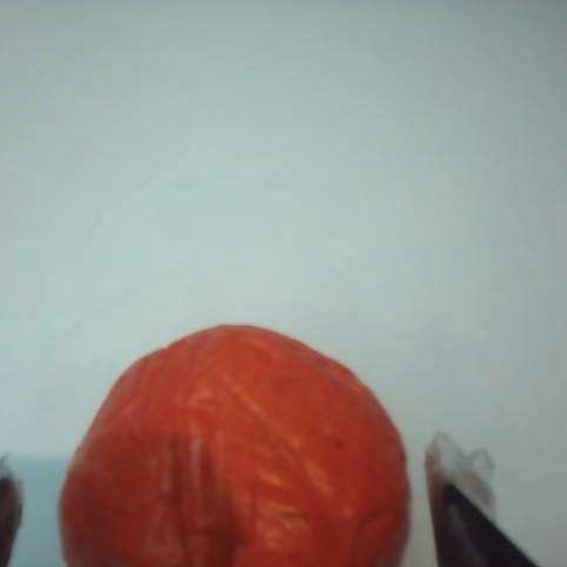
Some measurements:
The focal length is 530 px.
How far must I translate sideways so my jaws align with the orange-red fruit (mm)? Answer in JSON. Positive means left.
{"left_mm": -3}
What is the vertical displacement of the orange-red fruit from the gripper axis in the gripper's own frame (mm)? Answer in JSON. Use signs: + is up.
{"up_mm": 10}
